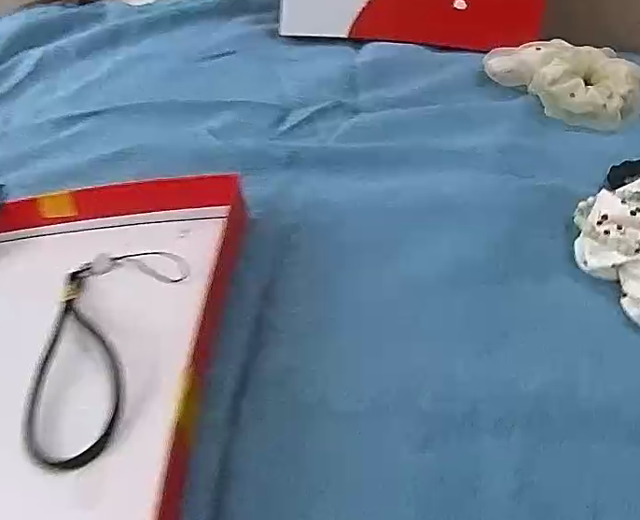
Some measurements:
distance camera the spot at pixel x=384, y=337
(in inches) 10.4 in
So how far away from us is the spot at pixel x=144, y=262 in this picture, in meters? 0.308 m
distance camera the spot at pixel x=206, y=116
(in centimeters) 42.3 cm
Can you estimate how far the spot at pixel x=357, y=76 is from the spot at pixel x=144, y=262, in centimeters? 24.1 cm
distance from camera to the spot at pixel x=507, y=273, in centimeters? 28.3 cm
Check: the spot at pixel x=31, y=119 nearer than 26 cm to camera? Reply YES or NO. NO
